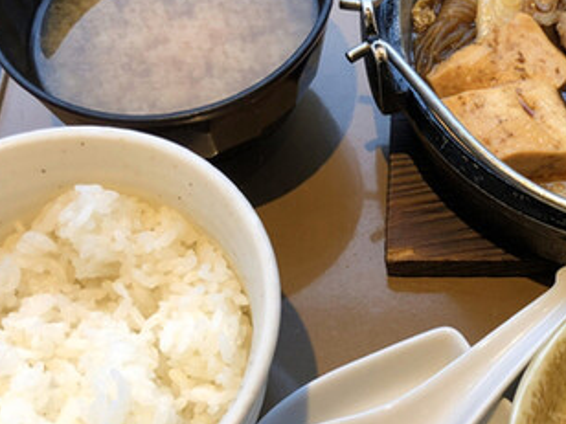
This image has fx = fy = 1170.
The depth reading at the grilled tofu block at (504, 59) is 39 centimeters.
